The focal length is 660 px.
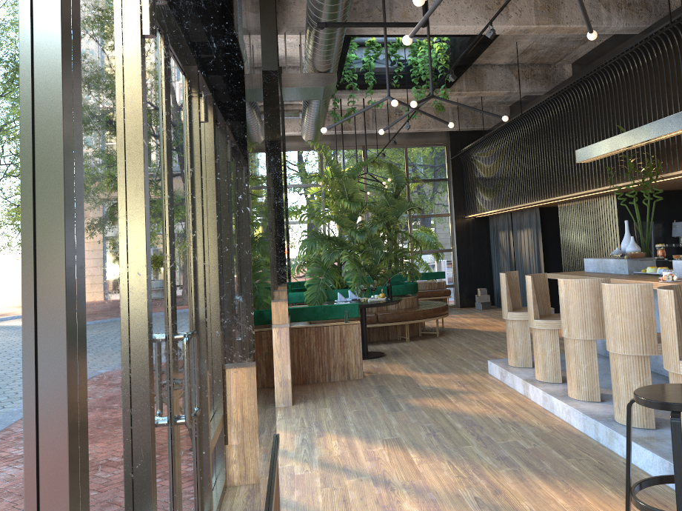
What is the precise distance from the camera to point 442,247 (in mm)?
14961

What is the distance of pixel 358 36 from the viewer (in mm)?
7854

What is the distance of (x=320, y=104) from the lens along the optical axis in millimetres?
9120

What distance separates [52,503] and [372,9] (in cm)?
675

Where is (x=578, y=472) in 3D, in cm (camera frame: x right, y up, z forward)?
(148, -134, 409)

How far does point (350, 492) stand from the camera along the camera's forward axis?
4125mm

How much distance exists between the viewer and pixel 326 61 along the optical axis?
7050mm

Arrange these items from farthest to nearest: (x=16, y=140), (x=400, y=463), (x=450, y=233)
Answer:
(x=450, y=233), (x=400, y=463), (x=16, y=140)

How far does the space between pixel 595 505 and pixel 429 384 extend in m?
3.43

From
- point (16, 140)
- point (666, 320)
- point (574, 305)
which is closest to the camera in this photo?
point (16, 140)

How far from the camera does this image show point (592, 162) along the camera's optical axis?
8.31 meters

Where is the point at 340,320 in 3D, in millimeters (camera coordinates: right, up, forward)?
(2, -954, 9946)

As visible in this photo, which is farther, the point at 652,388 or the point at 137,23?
the point at 652,388

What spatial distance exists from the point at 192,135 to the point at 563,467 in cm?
357

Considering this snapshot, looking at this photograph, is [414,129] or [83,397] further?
[414,129]

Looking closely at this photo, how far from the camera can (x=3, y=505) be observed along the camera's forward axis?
130cm

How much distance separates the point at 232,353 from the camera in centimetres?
156

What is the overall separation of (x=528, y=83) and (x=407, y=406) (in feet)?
22.4

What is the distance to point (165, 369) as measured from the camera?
1546 millimetres

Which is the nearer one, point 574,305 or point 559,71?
point 574,305

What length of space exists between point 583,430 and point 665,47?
4.01 metres

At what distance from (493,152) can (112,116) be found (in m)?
11.5

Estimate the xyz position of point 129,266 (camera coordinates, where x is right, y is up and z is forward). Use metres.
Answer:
(-0.47, -0.02, 1.54)
